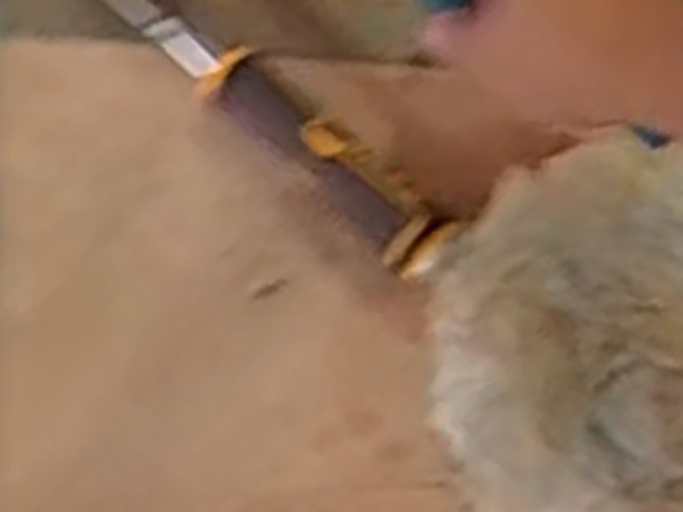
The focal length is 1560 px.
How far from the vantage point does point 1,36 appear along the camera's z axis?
27.71 inches

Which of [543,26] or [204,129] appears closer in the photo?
[543,26]

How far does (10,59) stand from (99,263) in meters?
0.101

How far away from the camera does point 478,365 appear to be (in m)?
0.648

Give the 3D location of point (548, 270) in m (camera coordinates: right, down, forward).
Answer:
(0.088, 0.006, 0.661)

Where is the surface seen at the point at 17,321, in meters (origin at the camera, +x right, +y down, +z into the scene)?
(-0.141, 0.028, 0.688)

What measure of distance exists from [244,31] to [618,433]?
0.799 feet

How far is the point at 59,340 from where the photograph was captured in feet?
2.246

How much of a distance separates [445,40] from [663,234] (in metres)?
0.122

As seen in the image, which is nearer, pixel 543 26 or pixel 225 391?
pixel 543 26

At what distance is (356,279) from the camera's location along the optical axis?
2.191 feet

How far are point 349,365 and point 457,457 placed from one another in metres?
0.061

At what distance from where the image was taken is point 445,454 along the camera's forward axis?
648 mm

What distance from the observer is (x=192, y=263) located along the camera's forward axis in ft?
2.249

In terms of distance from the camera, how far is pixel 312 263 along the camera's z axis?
2.209 ft

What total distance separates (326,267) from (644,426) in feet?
0.492

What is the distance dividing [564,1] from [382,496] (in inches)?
8.78

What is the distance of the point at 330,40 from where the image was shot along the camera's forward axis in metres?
0.693

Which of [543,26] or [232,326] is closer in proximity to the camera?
[543,26]

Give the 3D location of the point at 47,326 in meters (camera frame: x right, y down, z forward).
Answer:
(-0.127, 0.030, 0.686)

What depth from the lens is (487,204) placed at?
67.4 centimetres
